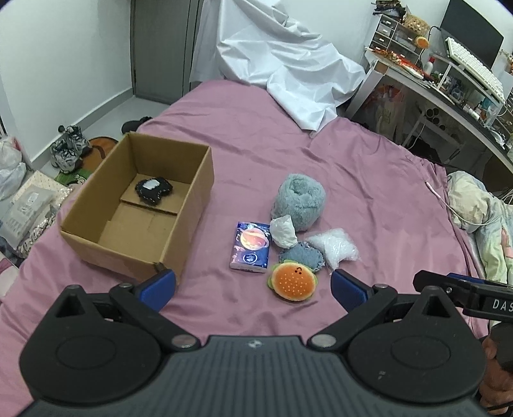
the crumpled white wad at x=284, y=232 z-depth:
0.321 metres.
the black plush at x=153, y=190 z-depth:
0.352 metres.
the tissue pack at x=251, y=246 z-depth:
0.328 metres.
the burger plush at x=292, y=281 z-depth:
0.282 metres.
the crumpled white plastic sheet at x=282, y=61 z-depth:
0.721 metres.
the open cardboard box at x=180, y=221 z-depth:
0.256 metres.
